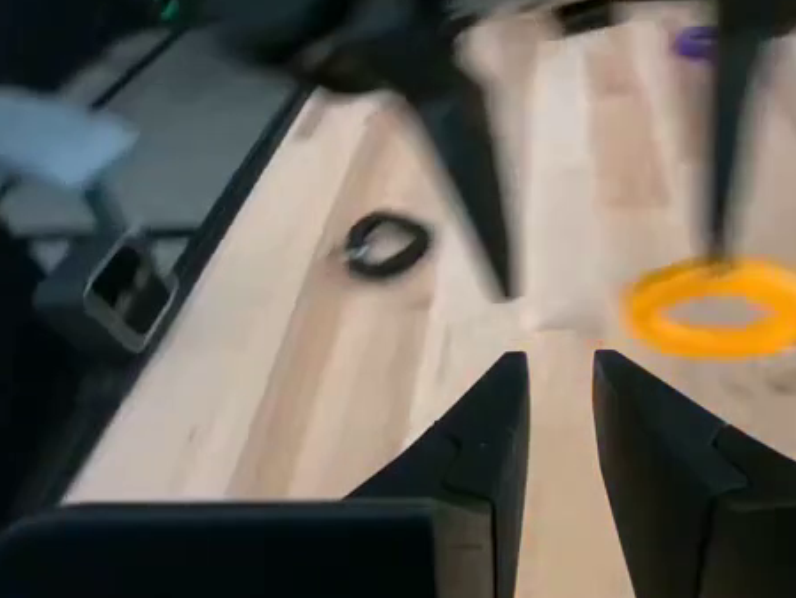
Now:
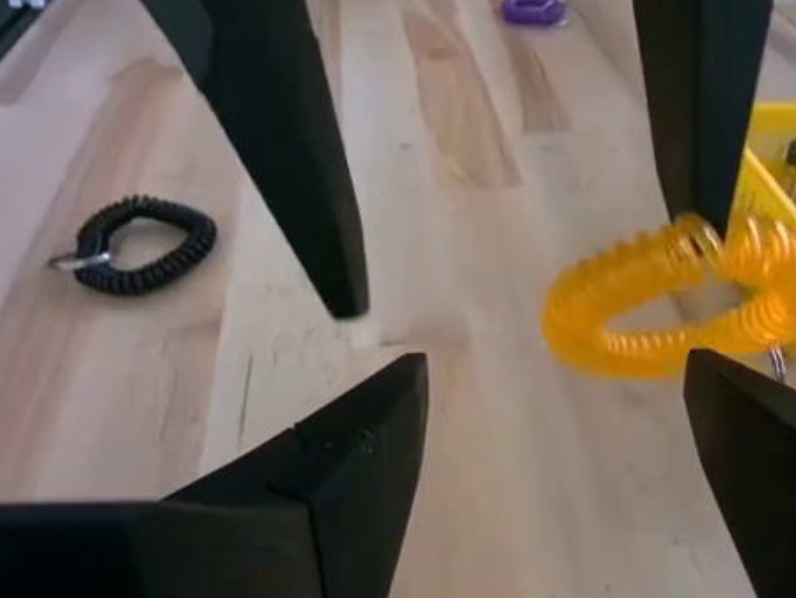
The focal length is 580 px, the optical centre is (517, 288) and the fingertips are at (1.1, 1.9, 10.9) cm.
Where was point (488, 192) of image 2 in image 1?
[640, 211]
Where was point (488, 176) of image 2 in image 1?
[642, 198]
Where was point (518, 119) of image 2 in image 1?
[676, 149]
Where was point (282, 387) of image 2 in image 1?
[468, 353]
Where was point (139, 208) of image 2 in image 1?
[386, 216]
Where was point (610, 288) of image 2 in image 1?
[652, 298]
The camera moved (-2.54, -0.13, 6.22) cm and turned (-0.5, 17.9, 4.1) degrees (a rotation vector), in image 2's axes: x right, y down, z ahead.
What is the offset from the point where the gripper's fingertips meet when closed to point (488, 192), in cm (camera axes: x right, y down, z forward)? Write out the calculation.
Same point in image 1: (640, 211)
Lens distortion: small
Without the rotation = (640, 211) rotated by (0.5, -17.9, -4.1) degrees = (451, 205)
Disparity in x = 451 - 488 = -37 px
Pixels from centre = 451 - 517 = -66 px
Depth = (focal length · move right - pixels from centre · move ahead) / disparity = (580 · (-2.54) - (-66) · 6.22) / (-37) = (-1473.2 - (-410.52)) / (-37) = -1062.68 / (-37) = 28.7 cm
Right of the camera = (x - centre x) · depth / focal length = (488 - 517) · 28.7 / 580 = -1.4 cm
Down from the camera = (y - centre y) · depth / focal length = (192 - 288) · 28.7 / 580 = -4.8 cm
From the fingertips = (right, down, depth) - fingertips = (-1.4, -4.8, 28.7) - (1.1, 1.9, 10.9) = (-2.5, -6.7, 17.8) cm
Would closing now pinch that exact spot? no
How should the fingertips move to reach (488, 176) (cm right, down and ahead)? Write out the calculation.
Same point in image 1: (642, 198)
Lens distortion: small
Without the rotation = (642, 198) rotated by (0.5, -17.9, -4.1) degrees = (452, 192)
Disparity in x = 452 - 488 = -36 px
Pixels from centre = 452 - 517 = -65 px
Depth = (focal length · move right - pixels from centre · move ahead) / disparity = (580 · (-2.54) - (-65) · 6.22) / (-36) = (-1473.2 - (-404.3)) / (-36) = -1068.9 / (-36) = 29.7 cm
Right of the camera = (x - centre x) · depth / focal length = (488 - 517) · 29.7 / 580 = -1.5 cm
Down from the camera = (y - centre y) · depth / focal length = (176 - 288) · 29.7 / 580 = -5.7 cm
From the fingertips = (right, down, depth) - fingertips = (-1.5, -5.7, 29.7) - (1.1, 1.9, 10.9) = (-2.6, -7.6, 18.8) cm
Would closing now pinch that exact spot? no
